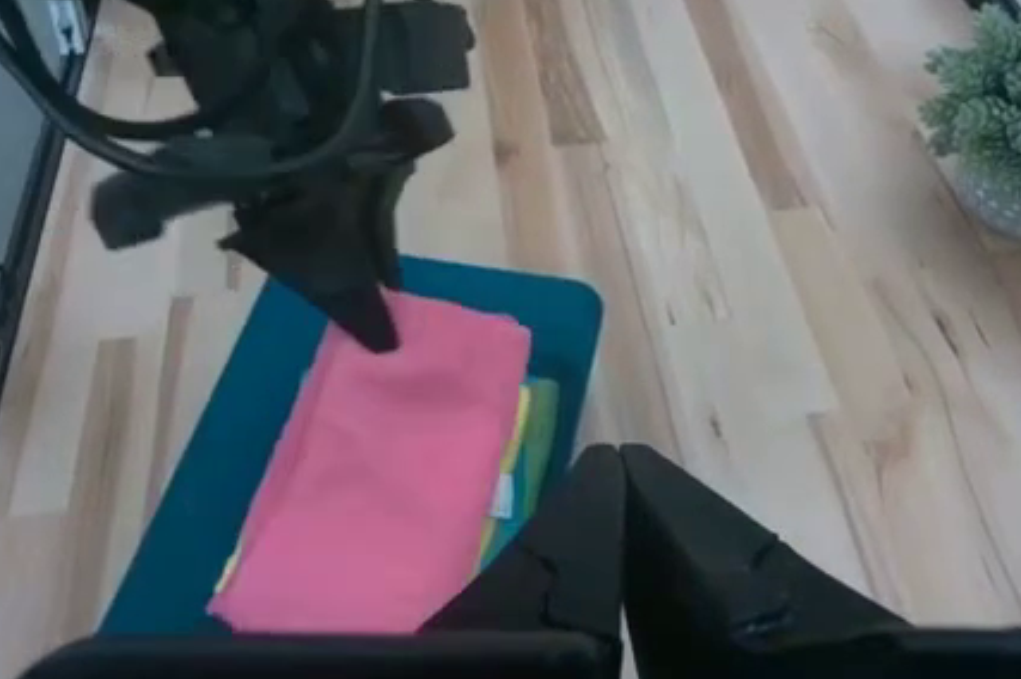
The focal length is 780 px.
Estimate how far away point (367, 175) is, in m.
0.314
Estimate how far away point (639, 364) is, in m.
0.464
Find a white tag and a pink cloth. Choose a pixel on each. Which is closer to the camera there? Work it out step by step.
White tag: pixel (503, 500), depth ≈ 36.8 cm
Pink cloth: pixel (364, 517), depth ≈ 32.4 cm
Compare the depths: 32.4 < 36.8
Answer: pink cloth
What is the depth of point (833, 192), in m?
0.530
